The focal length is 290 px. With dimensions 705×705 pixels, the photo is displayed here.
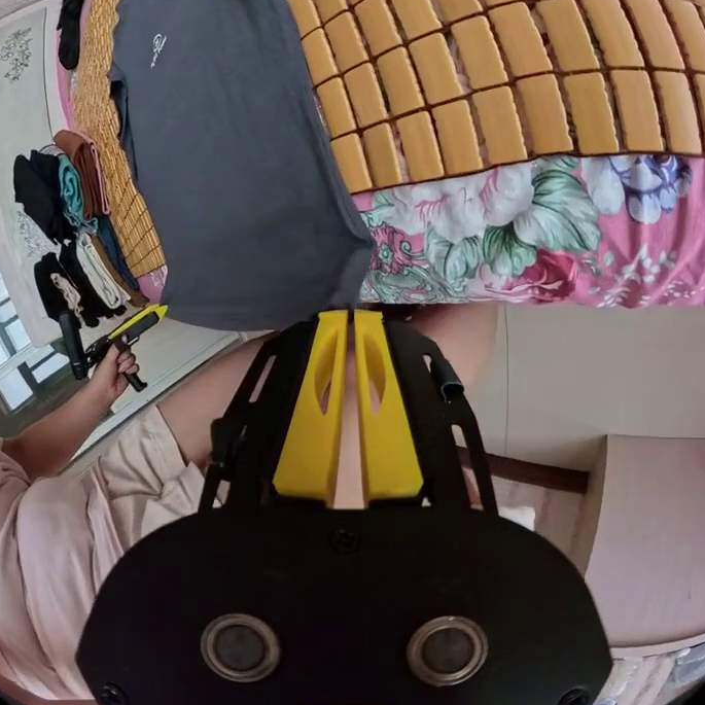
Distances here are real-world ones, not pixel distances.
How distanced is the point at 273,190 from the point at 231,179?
0.063 meters

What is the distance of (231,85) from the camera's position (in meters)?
0.161

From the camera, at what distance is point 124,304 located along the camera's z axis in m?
0.852

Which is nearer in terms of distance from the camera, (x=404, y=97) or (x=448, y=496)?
(x=448, y=496)

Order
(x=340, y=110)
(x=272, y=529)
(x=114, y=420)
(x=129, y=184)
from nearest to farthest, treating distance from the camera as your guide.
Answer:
(x=272, y=529), (x=340, y=110), (x=129, y=184), (x=114, y=420)

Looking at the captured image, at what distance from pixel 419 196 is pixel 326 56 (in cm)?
11.3

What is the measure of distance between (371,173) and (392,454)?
0.166m

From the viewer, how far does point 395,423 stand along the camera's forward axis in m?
0.075

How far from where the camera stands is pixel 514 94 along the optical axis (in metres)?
0.088

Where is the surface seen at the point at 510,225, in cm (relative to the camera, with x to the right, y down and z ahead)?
(8.8, -6.7, 13.5)

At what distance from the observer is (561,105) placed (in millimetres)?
79

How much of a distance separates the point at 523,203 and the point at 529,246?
0.025 m

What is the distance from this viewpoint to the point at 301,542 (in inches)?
1.88

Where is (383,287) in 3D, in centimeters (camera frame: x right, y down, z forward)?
(2.4, -5.0, 22.1)

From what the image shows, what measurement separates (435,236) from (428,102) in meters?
0.080

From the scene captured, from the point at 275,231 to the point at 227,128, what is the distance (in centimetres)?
10.8

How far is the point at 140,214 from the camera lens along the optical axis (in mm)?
464

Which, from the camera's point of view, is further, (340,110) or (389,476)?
(340,110)

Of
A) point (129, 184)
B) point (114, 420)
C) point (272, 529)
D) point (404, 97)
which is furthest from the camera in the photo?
point (114, 420)

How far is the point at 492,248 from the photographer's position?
0.150 metres

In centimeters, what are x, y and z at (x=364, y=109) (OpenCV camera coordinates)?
(0.8, -14.4, 13.4)

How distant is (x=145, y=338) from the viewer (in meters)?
1.316

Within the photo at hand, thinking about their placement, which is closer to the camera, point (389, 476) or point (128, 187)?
point (389, 476)
